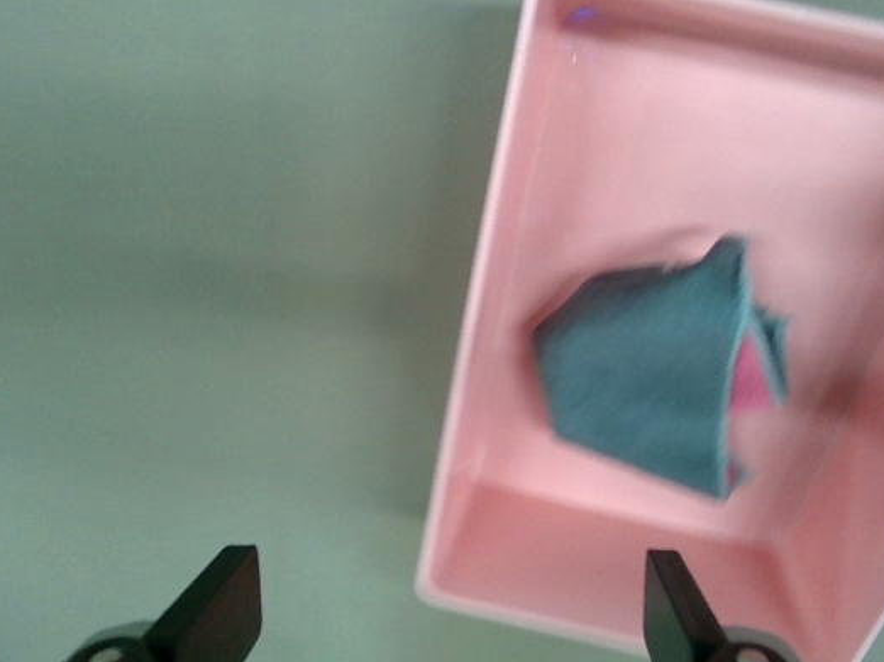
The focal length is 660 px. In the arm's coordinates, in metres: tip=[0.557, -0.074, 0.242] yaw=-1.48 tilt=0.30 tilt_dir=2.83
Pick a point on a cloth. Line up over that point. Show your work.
Cloth: pixel (651, 376)
Spot straight below the gripper: (529, 268)
Offset right in the image ~ 0.070 m
Offset up in the image ~ -0.046 m
Image right, in the arm's axes = (cos(yaw), sin(yaw)) = (cos(-1.48), sin(-1.48)) = (0.091, -0.996)
Image up, in the arm's axes = (-sin(yaw), cos(yaw)) = (0.996, 0.091)
Move = offset right * image right + offset up * image up = 0.070 * (0.091, -0.996) + (-0.046) * (0.996, 0.091) = (-0.039, -0.074) m
Target = tip + move = (0.557, -0.074) + (-0.039, -0.074) = (0.518, -0.148) m
Distance to move = sqrt((-0.039)**2 + (-0.074)**2) = 0.084 m
Lined up to begin with (within 0.02 m)? 0.084 >= 0.02, so no
